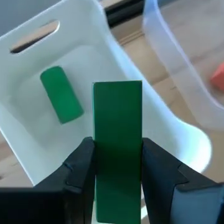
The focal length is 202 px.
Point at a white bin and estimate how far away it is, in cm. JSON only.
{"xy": [11, 125], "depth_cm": 19.6}
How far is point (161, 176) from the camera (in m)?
0.07
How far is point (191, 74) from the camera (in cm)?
21.5
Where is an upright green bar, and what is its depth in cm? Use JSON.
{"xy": [116, 140], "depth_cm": 9.3}
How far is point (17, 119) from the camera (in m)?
0.23
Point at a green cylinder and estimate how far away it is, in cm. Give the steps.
Position in the image: (61, 93)
Endpoints: (49, 68), (73, 119)
Apparent size = √((73 - 49)² + (119 - 68)²) = 56 px
Actual size ≈ 6.7 cm
Distance from the camera = focal length · actual size / apparent size = 202 · 6.7 / 56 = 24.2 cm
